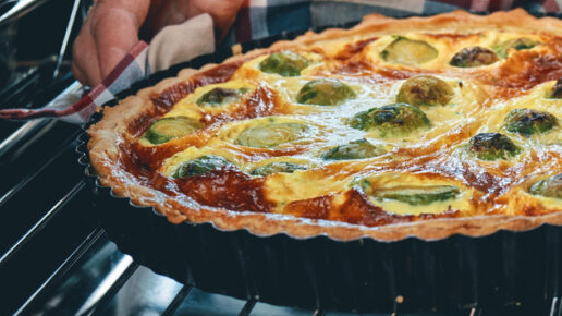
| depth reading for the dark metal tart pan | 45.3 centimetres |
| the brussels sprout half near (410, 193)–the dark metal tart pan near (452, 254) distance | 5.5 centimetres |
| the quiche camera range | 57.0 centimetres |
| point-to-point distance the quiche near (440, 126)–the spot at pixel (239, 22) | 14.2 centimetres |
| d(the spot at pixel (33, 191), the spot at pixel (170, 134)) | 6.1 centimetres |
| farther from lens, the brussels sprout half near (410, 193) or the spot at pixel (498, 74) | the spot at pixel (498, 74) |
